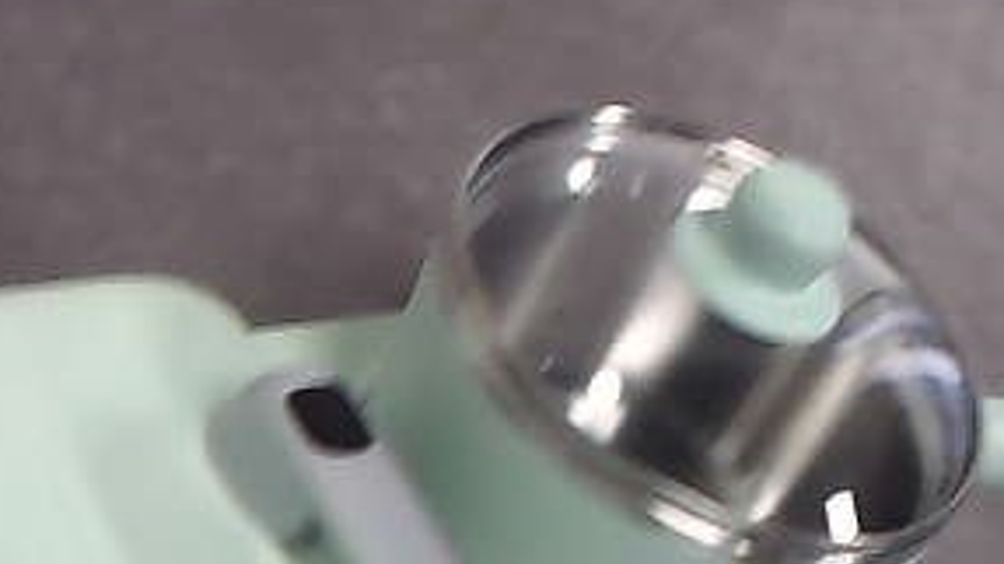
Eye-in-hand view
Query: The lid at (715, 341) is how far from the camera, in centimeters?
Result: 40.1 cm
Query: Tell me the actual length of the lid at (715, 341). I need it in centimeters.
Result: 15.2 cm
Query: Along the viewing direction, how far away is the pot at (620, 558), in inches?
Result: 14.6 in
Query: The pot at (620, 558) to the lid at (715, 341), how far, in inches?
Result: 2.5 in
